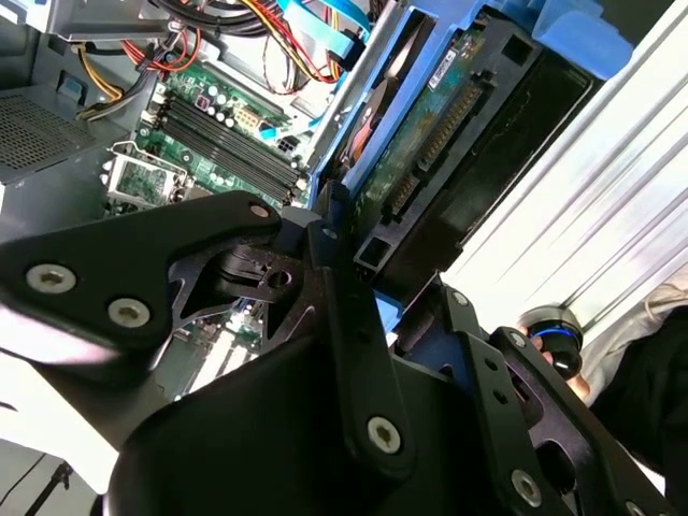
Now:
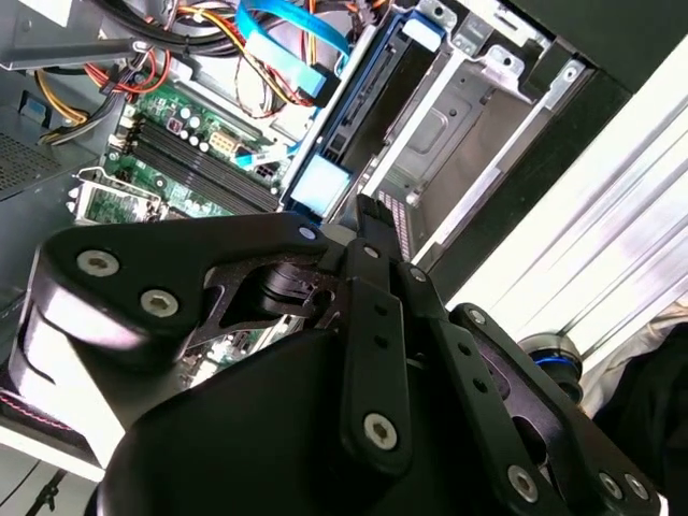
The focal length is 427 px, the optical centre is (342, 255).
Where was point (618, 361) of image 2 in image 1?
[619, 345]
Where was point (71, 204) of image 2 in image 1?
[104, 177]
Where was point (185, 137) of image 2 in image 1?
[212, 113]
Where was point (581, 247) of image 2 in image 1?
[581, 223]
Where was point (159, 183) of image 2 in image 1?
[186, 158]
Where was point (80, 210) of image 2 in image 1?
[112, 182]
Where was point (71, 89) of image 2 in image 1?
[106, 69]
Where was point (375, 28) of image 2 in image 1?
[396, 3]
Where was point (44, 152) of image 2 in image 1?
[81, 126]
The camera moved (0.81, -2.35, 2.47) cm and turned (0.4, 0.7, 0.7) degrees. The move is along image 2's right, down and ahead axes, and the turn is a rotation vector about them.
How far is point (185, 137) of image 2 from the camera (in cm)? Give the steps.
In image 1: (212, 113)
Lens distortion: small
Without the rotation = (212, 113) rotated by (-0.4, -0.7, -0.7) degrees = (205, 117)
Disparity in x = 205 - 185 = 20 px
Pixels from centre = 205 - 342 = -137 px
Depth = (focal length · move right - pixels from centre · move ahead) / disparity = (427 · 0.81 - (-137) · 2.47) / 20 = (345.87 - (-338.39)) / 20 = 684.26 / 20 = 34.2 cm
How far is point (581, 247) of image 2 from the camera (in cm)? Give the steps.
In image 1: (581, 223)
Lens distortion: small
Without the rotation = (581, 223) rotated by (-0.4, -0.7, -0.7) degrees = (574, 223)
Disparity in y = 223 - 247 = -24 px
Pixels from centre = 223 - 255 = -32 px
Depth = (focal length · move down - pixels from centre · move ahead) / disparity = (427 · (-2.35) - (-32) · 2.47) / (-24) = (-1003.45 - (-79.04)) / (-24) = -924.41 / (-24) = 38.5 cm
